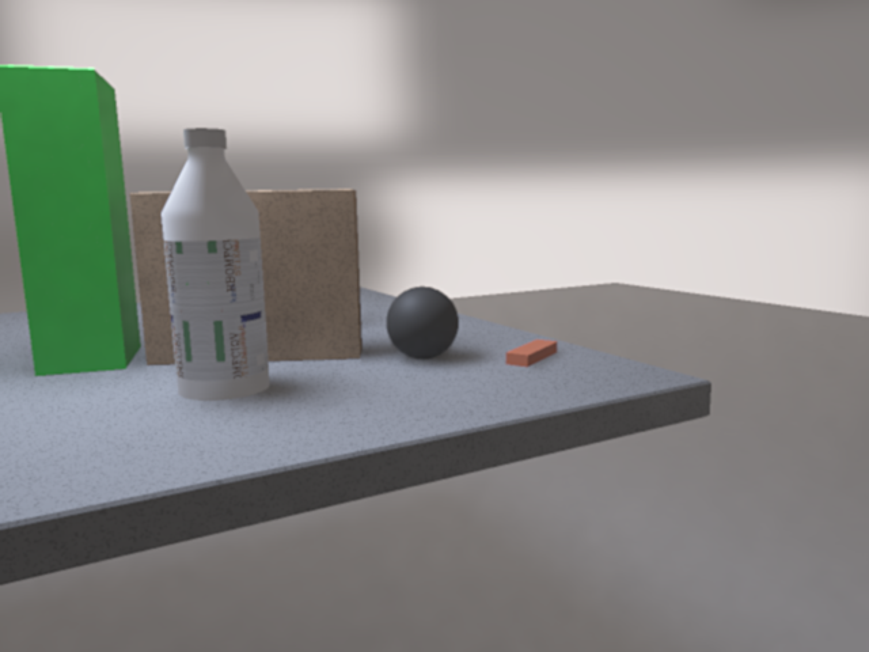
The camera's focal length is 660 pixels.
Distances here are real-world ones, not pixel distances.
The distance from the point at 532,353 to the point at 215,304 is 27 cm.
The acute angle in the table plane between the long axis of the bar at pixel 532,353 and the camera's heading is 33 deg.
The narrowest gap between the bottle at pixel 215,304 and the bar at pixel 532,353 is 20 cm.
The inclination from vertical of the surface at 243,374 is 1 deg.
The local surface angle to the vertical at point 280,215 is 0 deg.
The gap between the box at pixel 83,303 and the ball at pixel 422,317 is 23 cm.
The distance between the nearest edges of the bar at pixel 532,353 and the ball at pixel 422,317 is 5 cm.
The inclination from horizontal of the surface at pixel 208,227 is 90 deg.
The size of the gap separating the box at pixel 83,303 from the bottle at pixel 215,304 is 9 cm.
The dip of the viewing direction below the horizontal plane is 11 deg.
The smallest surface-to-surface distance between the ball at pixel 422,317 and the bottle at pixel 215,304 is 11 cm.
